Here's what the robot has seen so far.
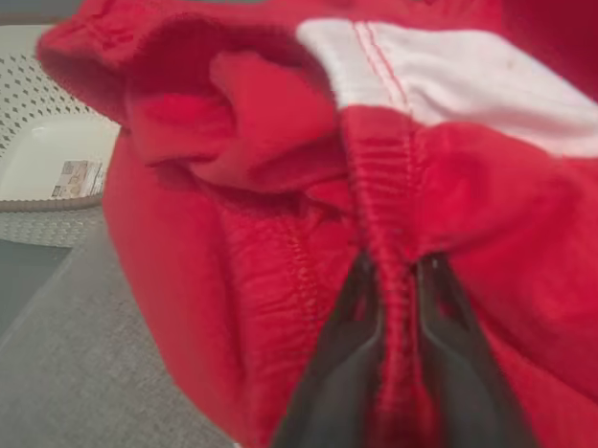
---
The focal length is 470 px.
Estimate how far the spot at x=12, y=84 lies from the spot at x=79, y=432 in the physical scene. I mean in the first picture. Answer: 0.636 m
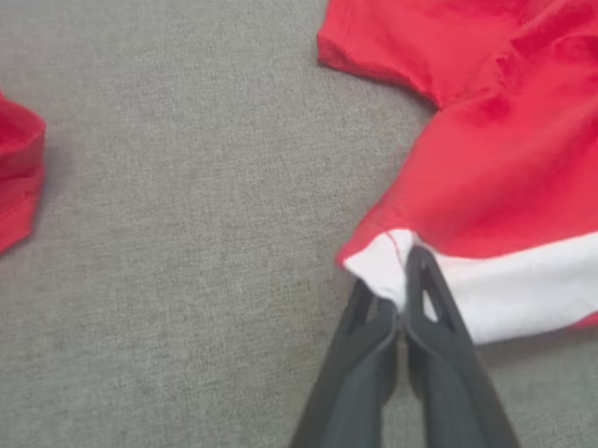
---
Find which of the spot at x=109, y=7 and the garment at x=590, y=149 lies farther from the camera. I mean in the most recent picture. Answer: the spot at x=109, y=7
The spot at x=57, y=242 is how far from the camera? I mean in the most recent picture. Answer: 0.246 m
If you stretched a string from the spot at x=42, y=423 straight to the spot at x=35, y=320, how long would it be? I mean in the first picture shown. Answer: 0.034 m
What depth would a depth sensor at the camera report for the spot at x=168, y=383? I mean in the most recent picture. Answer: 0.213 m
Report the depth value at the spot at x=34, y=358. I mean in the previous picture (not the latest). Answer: 0.163 m
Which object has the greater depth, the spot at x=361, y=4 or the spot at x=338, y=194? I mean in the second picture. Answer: the spot at x=361, y=4
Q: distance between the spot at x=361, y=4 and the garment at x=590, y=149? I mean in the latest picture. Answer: 0.189 m
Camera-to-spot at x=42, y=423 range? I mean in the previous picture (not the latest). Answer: 0.153 m
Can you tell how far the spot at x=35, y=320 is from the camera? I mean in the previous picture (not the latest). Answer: 0.171 m
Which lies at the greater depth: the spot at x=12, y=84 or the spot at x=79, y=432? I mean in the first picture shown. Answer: the spot at x=12, y=84
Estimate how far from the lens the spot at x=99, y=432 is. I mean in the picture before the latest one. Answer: 0.147 m
